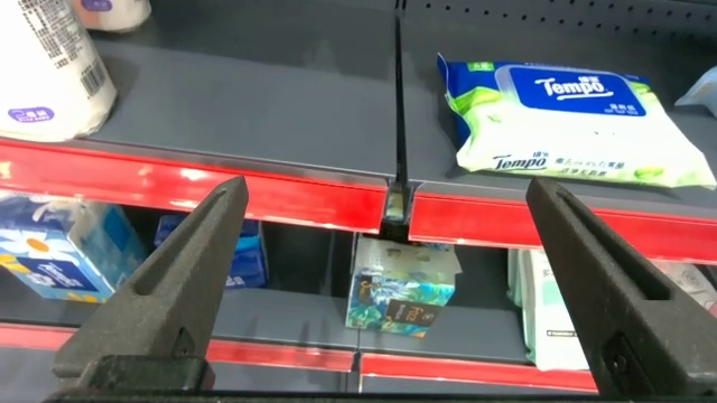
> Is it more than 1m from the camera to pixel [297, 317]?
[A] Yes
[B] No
[B] No
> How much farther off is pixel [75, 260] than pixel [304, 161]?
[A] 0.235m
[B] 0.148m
[A] 0.235m
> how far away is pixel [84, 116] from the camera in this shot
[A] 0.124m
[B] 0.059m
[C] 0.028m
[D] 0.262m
[D] 0.262m
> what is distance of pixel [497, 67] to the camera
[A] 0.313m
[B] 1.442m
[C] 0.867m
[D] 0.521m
[A] 0.313m
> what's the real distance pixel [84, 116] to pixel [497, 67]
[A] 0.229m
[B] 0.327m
[B] 0.327m
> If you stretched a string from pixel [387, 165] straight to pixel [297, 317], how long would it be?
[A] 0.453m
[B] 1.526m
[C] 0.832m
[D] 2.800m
[A] 0.453m
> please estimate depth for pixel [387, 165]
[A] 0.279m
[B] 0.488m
[A] 0.279m
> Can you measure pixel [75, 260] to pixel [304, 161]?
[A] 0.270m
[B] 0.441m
[B] 0.441m
